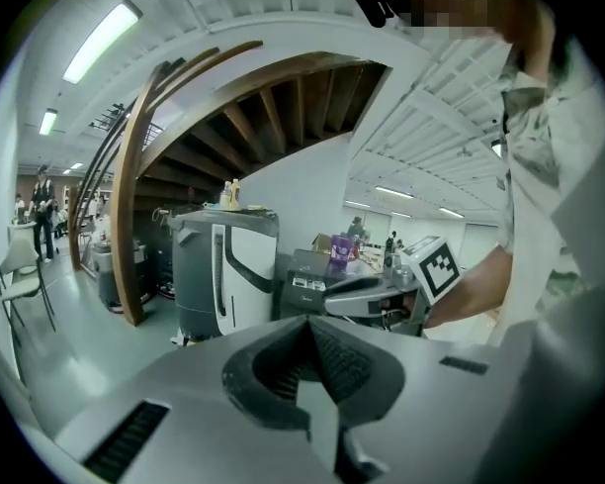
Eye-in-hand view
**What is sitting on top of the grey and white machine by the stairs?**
A few small bottles are sitting on top of it.

**What's the camera depth reading for the spot at pixel <393, 139>? Reply in plain English.**
Looks like 1.93 m.

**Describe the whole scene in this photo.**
This is a wide-angle view of a large indoor room with a white ceiling, long lights and a wooden staircase. A grey and white machine stands near the stairs, with a gripper in the foreground and a person in a light-coloured shirt close by on the right. Other people can be seen in the background.

**Tell which is farther away: the white-and-grey appliance seen at <231, 274> or the spot at pixel <334, 199>. Reply in plain English.**
The spot at pixel <334, 199> is further away.

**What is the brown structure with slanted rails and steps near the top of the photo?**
It is a wooden staircase, seen partly from below.

